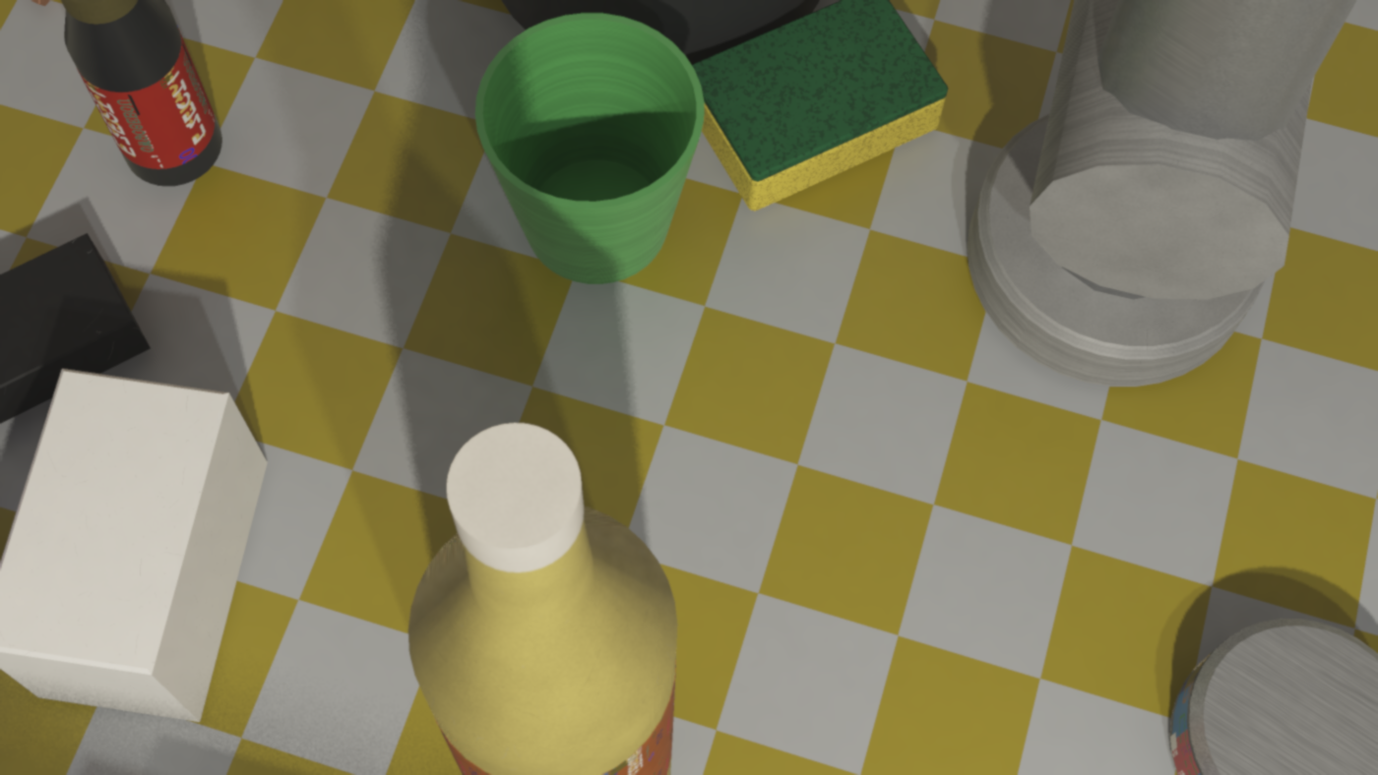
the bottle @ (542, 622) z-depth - 44.6 cm
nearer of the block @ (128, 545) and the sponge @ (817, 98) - The block
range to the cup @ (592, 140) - 76.5 cm
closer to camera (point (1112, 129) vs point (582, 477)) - Point (1112, 129)
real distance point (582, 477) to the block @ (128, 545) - 18.1 cm
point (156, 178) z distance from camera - 76.6 cm
